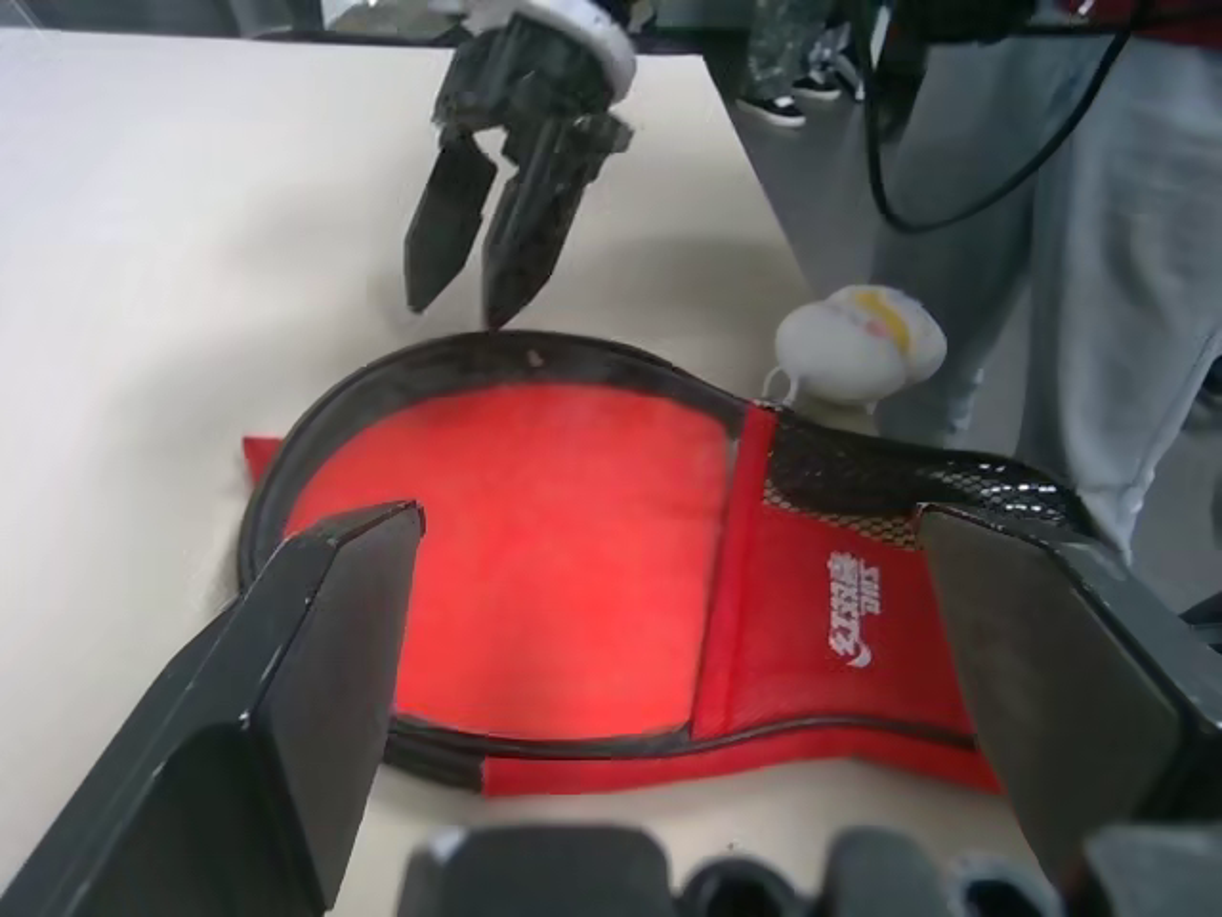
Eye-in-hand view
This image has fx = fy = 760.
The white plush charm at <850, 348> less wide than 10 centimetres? yes
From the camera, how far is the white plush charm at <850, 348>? It's 30 centimetres away.
